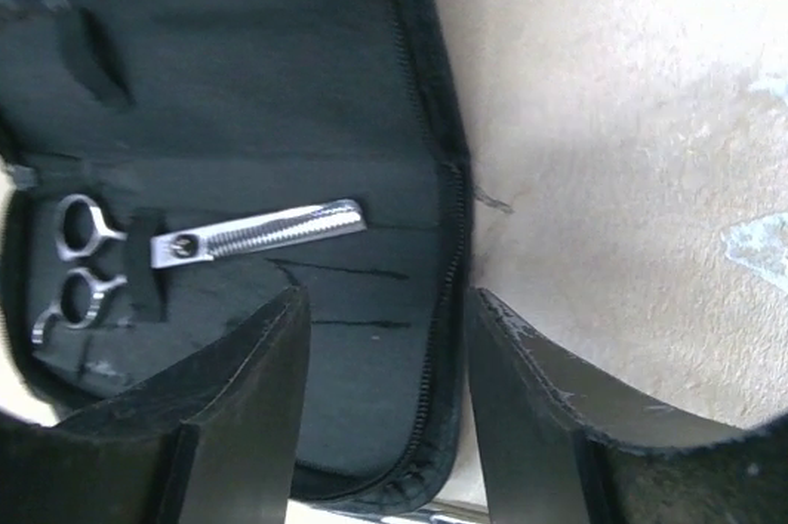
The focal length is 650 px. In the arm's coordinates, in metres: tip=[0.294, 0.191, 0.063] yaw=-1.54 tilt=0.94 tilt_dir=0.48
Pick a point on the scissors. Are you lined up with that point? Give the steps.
Scissors: pixel (286, 228)
Spot straight below the gripper: (452, 288)
Gap right in the image ~ -0.059 m
Gap up in the image ~ 0.015 m
Image right, in the arm's axes = (cos(yaw), sin(yaw)) = (cos(-1.54), sin(-1.54)) = (0.031, -1.000)
Image up, in the arm's axes = (-sin(yaw), cos(yaw)) = (1.000, 0.031)
Move = gap right * image right + gap up * image up = -0.059 * (0.031, -1.000) + 0.015 * (1.000, 0.031) = (0.013, 0.059) m
Target = tip + move = (0.294, 0.191) + (0.013, 0.059) = (0.307, 0.250) m
Distance to move = sqrt(0.013**2 + 0.059**2) = 0.060 m
Lined up (within 0.02 m)? 0.060 >= 0.02, so no
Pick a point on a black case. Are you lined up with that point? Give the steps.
Black case: pixel (264, 104)
Spot straight below the gripper: (452, 288)
Gap right in the image ~ -0.062 m
Gap up in the image ~ 0.055 m
Image right, in the arm's axes = (cos(yaw), sin(yaw)) = (cos(-1.54), sin(-1.54)) = (0.031, -1.000)
Image up, in the arm's axes = (-sin(yaw), cos(yaw)) = (1.000, 0.031)
Move = gap right * image right + gap up * image up = -0.062 * (0.031, -1.000) + 0.055 * (1.000, 0.031) = (0.053, 0.064) m
Target = tip + move = (0.294, 0.191) + (0.053, 0.064) = (0.347, 0.255) m
Distance to move = sqrt(0.053**2 + 0.064**2) = 0.083 m
Lined up (within 0.02 m)? 0.083 >= 0.02, so no
